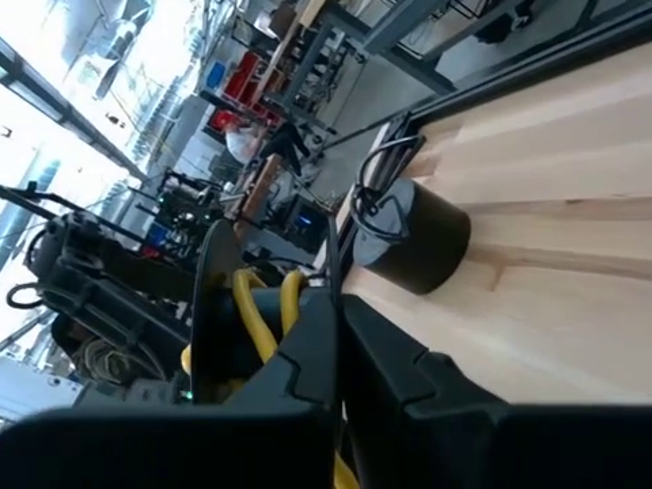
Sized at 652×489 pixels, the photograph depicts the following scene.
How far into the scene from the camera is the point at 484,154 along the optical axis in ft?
1.64

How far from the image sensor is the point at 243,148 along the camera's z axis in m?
4.18

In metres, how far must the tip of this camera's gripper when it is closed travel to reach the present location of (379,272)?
0.35

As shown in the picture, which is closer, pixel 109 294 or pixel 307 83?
pixel 109 294

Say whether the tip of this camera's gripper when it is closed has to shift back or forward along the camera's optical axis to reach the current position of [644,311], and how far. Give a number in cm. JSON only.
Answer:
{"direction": "forward", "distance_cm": 15.7}

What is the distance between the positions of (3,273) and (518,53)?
4.70 meters

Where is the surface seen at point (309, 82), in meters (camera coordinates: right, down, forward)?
(-0.205, -1.892, 5.111)

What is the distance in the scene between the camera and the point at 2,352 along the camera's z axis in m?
4.17

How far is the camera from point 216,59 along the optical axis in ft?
16.00

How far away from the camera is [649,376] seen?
0.813 feet

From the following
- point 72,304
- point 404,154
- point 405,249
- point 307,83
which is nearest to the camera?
point 72,304

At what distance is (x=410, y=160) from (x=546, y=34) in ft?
6.04

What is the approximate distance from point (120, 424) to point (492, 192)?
0.47 meters

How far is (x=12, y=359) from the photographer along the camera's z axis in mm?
4205

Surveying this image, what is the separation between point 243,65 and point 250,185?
3.10 m

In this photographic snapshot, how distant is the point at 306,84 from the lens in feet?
16.76

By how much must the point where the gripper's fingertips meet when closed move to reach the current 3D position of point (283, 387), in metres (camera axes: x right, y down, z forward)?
(-0.009, 0.002, -0.048)

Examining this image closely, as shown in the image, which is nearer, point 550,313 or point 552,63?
point 550,313

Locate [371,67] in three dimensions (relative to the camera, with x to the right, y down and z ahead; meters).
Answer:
(0.495, -1.960, 4.887)

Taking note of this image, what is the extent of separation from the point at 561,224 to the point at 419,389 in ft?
1.11

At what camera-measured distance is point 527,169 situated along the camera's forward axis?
0.42 m

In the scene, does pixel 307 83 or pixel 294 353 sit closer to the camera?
pixel 294 353

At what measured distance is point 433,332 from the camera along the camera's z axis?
43.2 centimetres

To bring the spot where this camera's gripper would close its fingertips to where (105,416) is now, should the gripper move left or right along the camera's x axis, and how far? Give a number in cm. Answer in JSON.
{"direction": "left", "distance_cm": 2.0}

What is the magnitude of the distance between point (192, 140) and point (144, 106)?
0.62 m

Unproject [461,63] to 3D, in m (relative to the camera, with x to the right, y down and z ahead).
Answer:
(0.835, -1.128, 2.779)

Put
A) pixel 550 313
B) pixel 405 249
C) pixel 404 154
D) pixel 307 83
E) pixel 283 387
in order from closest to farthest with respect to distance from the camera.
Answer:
pixel 283 387, pixel 550 313, pixel 405 249, pixel 404 154, pixel 307 83
